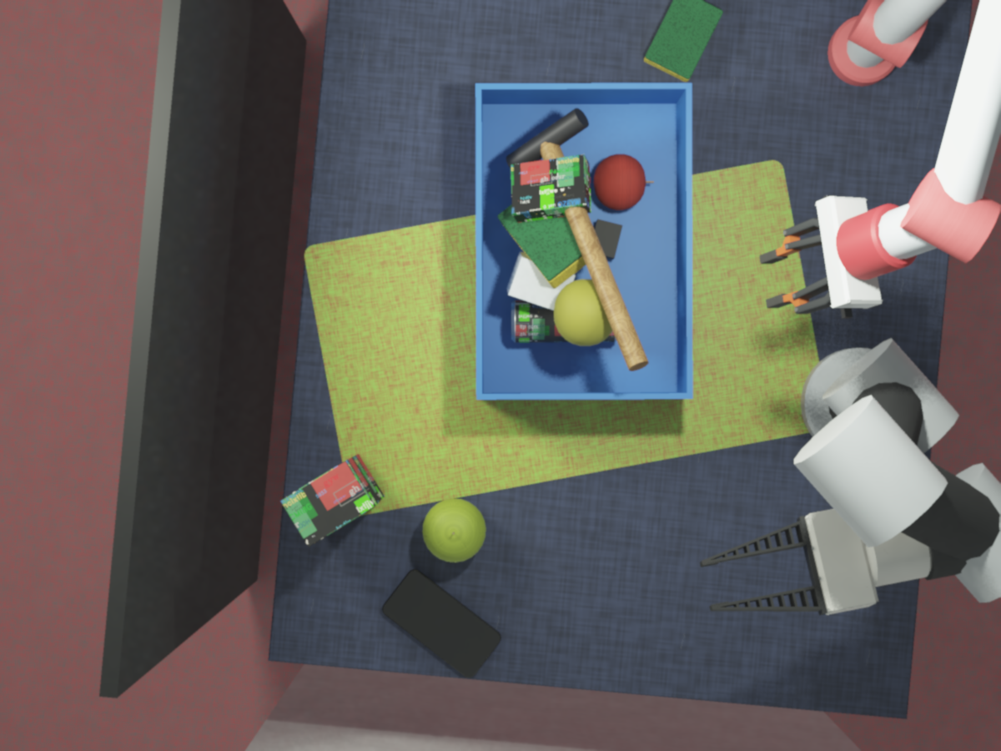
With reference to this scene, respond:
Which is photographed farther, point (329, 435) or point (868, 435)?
point (329, 435)

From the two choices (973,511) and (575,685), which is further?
(575,685)

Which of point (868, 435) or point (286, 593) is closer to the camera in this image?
point (868, 435)

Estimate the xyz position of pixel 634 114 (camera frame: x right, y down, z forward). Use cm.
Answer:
(17.0, -33.1, 221.1)

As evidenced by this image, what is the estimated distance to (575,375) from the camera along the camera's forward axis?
221.1 cm

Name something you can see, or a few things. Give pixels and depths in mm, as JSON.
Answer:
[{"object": "box", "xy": [550, 188], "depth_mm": 2083}]

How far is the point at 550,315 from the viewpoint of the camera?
7.082ft

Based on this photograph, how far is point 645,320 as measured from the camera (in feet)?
7.254

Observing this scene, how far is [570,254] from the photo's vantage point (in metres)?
2.083

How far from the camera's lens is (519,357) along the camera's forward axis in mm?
2211

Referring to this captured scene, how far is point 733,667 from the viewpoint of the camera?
221.4cm

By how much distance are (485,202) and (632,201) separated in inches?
7.52

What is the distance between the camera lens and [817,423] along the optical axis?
217.9 centimetres

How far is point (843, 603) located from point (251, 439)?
1.221 m

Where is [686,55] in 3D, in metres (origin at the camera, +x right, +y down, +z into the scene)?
(0.233, -0.402, 2.186)

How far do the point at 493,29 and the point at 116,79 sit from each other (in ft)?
3.582

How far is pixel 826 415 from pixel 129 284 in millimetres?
1405

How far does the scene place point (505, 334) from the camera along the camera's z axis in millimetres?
2211
